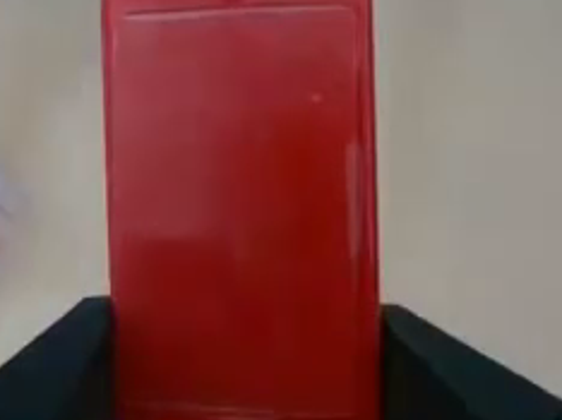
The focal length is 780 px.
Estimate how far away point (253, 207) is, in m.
0.095
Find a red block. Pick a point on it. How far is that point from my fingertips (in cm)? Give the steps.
Where the fingertips would meet: pixel (237, 335), depth ≈ 11.0 cm
Red block: pixel (241, 154), depth ≈ 9.6 cm
Forward = object depth - fingertip depth = 9.6 - 11.0 = -1.4 cm
Right of the fingertips ≈ -0.1 cm
Down from the fingertips ≈ -2.5 cm
Distance = √(forward² + right² + down²) = √((-1.4)² + (-0.1)² + (-2.5)²) = 2.9 cm
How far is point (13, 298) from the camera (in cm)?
27.4
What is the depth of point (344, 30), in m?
0.093
